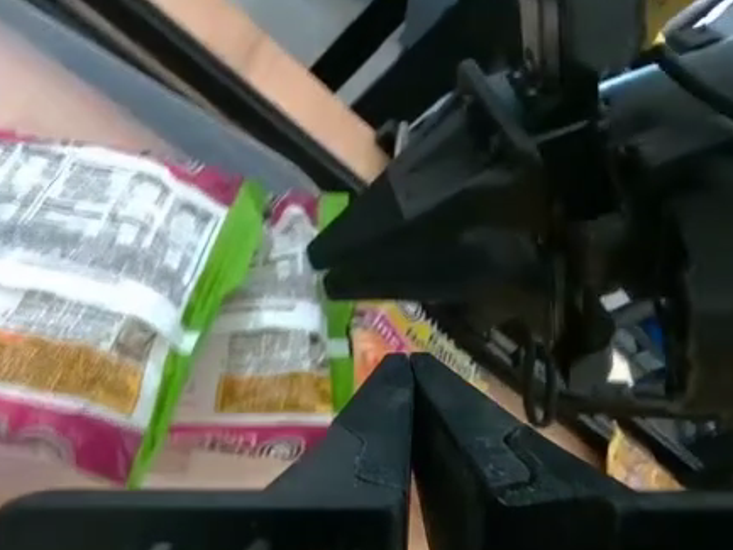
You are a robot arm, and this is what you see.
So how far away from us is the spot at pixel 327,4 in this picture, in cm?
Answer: Roughly 272.9 cm.
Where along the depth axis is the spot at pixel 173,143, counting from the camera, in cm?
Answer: Roughly 30.9 cm.
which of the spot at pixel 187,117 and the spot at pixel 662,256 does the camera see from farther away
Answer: The spot at pixel 187,117.
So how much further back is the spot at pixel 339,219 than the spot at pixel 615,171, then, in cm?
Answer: Roughly 2.8 cm.
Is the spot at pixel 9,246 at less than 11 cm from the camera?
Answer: No.
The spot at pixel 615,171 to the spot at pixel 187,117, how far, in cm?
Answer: Roughly 23.9 cm.
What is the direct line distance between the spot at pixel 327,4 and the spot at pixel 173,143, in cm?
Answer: Roughly 273.2 cm.
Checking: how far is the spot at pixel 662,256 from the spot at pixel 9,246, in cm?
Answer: Roughly 17.6 cm.
